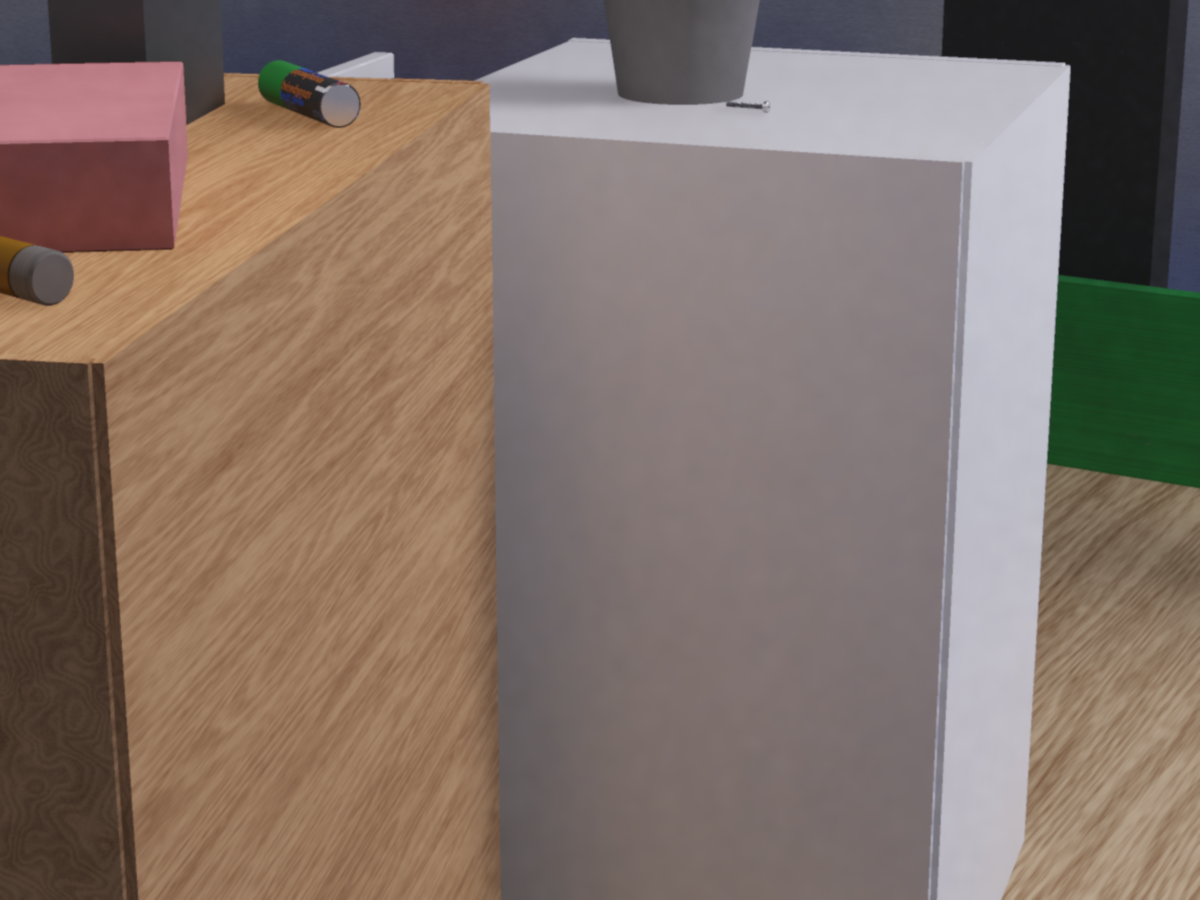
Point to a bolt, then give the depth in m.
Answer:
(750, 105), 1.195 m

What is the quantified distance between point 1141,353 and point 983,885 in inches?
34.16

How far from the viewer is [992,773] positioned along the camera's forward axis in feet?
4.340

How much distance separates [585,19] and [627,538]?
3.434 m

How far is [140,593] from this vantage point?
0.687 m

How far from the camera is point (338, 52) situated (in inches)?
185.50

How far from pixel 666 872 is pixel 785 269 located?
1.051 ft

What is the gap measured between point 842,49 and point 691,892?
3.287 m

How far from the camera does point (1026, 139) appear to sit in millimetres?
1214

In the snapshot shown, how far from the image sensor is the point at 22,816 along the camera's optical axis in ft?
2.280

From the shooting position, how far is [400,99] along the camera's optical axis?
3.415ft

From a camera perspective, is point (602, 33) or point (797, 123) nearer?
point (797, 123)

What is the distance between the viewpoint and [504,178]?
114.7 centimetres

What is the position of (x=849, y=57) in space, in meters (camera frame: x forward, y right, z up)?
(1.360, 0.139, 0.219)

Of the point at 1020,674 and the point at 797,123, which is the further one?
the point at 1020,674

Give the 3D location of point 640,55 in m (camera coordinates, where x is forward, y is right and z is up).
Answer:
(1.210, 0.020, 0.195)

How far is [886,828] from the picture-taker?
118.1 cm

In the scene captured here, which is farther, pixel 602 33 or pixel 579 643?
pixel 602 33
